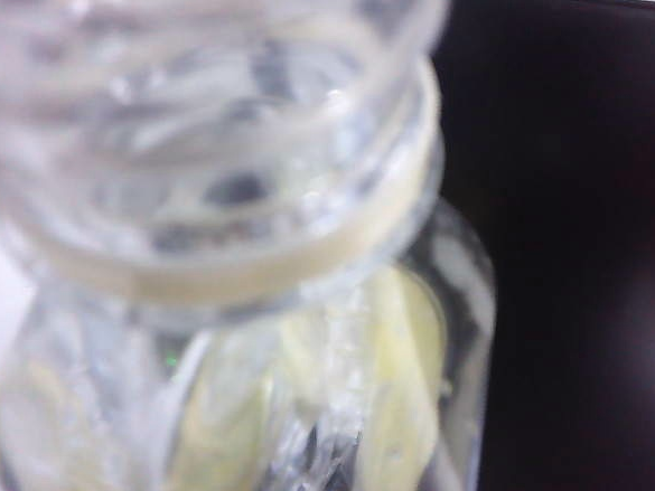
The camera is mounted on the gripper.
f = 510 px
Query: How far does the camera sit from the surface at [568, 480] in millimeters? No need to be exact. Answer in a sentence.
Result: The surface at [568, 480] sits 211 millimetres from the camera.
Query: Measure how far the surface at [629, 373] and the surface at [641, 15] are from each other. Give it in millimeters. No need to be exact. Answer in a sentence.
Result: Taking depth into account, the surface at [629, 373] and the surface at [641, 15] are 131 millimetres apart.
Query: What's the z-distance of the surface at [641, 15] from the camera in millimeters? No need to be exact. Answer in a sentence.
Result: The distance between the lens and the surface at [641, 15] is 176 millimetres.
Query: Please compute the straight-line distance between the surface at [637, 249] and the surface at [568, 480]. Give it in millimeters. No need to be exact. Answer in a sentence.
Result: A straight line from the surface at [637, 249] to the surface at [568, 480] would be 99 millimetres long.
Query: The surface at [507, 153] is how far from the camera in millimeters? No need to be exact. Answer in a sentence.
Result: The camera sees the surface at [507, 153] at a depth of 199 millimetres.
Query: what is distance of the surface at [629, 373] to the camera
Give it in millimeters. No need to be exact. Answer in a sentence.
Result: Measured from the camera, the surface at [629, 373] is 195 millimetres away.
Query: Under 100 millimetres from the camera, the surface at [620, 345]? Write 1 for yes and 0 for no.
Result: 0
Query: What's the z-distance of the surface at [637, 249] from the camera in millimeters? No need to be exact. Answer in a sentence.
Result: In camera coordinates, the surface at [637, 249] has a depth of 188 millimetres.
